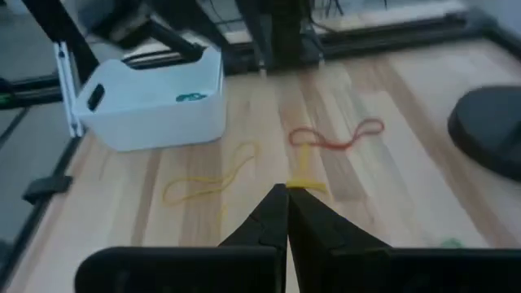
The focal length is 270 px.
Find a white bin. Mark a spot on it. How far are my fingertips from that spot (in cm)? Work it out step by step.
Where the fingertips would meet: at (287, 193), depth ~ 10.9 cm
White bin: at (155, 106), depth ~ 32.5 cm
Forward = object depth - fingertip depth = 32.5 - 10.9 = 21.6 cm
Right of the fingertips ~ -14.2 cm
Down from the fingertips ~ -7.1 cm
Total distance = sqrt(forward**2 + right**2 + down**2) = sqrt(21.6**2 + (-14.2)**2 + (-7.1)**2) = 26.8 cm
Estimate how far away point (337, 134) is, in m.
0.371
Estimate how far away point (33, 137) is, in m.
0.442
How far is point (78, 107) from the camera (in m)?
0.350
